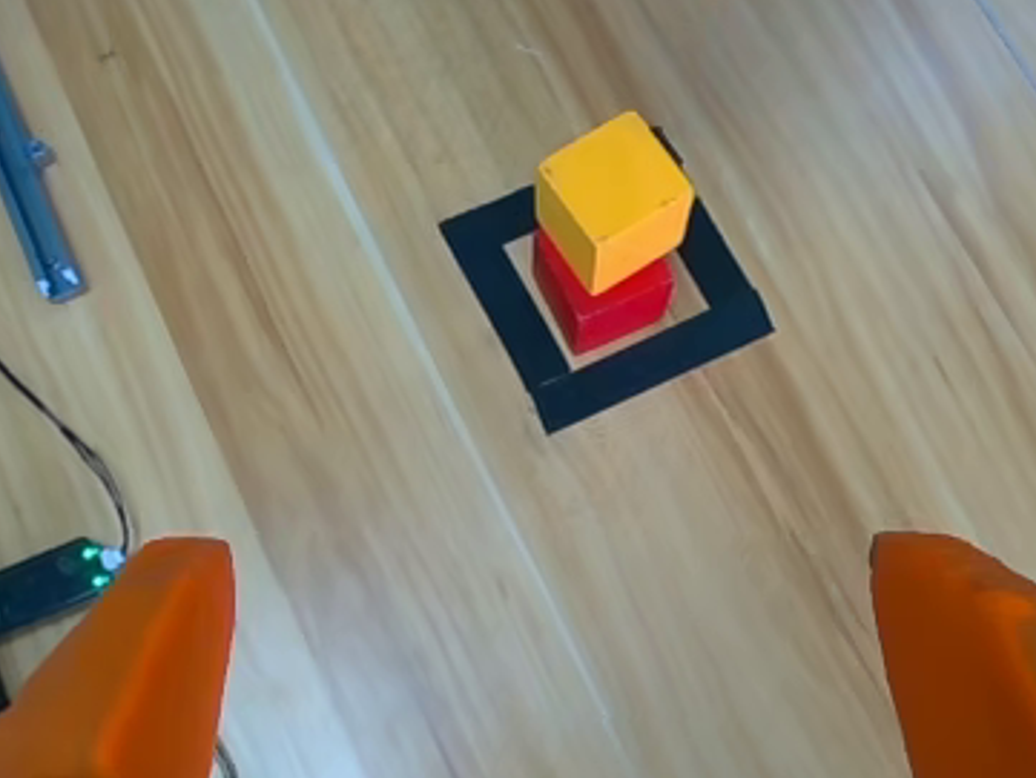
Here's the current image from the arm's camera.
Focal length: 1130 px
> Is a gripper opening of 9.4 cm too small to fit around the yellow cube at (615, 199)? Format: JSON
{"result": false}
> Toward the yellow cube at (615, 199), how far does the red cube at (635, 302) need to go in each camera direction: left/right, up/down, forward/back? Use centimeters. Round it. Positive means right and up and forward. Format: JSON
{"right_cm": -1, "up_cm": 3, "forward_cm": -5}
